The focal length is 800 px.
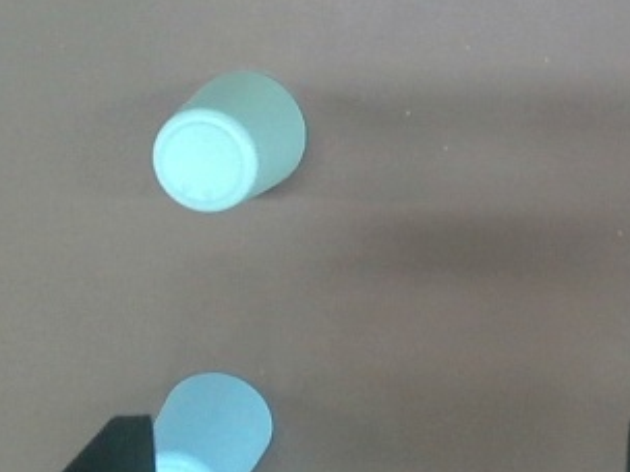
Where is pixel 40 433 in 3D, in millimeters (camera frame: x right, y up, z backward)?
(-187, -135, -614)

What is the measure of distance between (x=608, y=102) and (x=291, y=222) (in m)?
0.214

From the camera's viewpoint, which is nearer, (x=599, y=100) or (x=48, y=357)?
(x=599, y=100)

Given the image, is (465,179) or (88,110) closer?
(465,179)

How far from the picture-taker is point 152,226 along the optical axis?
0.547 m

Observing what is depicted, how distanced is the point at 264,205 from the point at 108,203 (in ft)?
0.333

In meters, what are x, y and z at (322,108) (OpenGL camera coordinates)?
(0.005, 0.079, -0.499)

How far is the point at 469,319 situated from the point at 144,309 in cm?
21.6

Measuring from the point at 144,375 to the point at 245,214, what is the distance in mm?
139

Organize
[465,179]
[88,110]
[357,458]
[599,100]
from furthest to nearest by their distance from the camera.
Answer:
[357,458], [88,110], [465,179], [599,100]

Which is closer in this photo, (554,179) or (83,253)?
(554,179)

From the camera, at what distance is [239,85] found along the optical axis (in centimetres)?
47.3

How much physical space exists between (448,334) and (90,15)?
0.993 feet

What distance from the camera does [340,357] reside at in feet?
1.813

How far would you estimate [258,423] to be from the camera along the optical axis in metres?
0.562

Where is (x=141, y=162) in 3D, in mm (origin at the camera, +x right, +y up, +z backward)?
(-108, 48, -534)

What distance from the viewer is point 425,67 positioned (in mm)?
479

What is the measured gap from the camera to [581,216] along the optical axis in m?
0.490

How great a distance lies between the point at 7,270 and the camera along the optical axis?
1.890 feet

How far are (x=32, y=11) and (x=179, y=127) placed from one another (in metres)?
0.156

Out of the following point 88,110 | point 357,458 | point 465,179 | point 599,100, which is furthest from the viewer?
point 357,458

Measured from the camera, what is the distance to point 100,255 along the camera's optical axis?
1.837 feet

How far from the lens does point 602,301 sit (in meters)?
0.506
